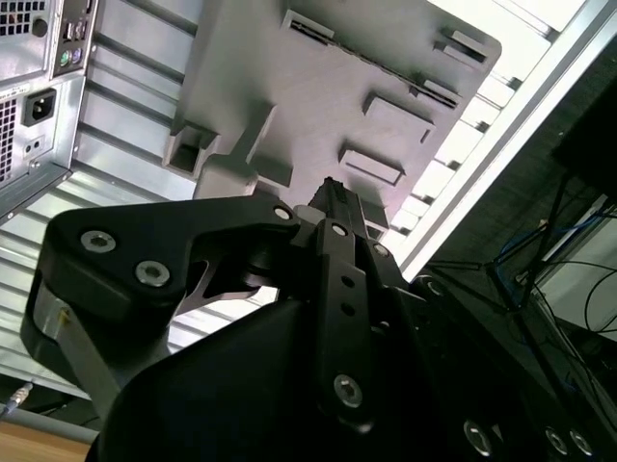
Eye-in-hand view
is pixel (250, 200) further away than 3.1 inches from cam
yes
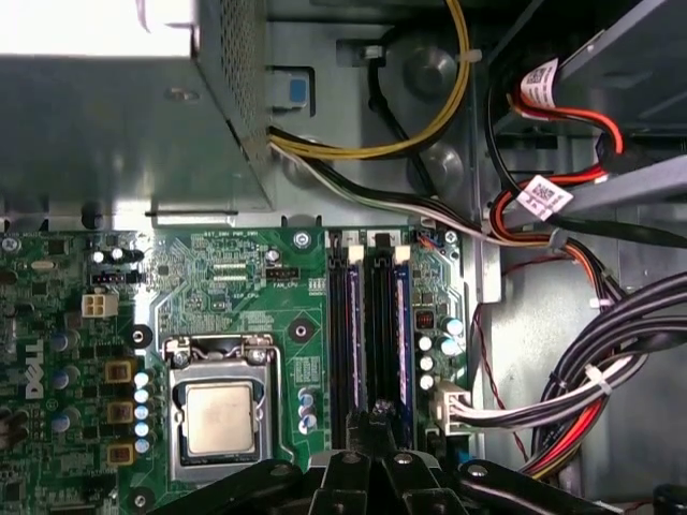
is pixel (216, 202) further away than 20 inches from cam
no
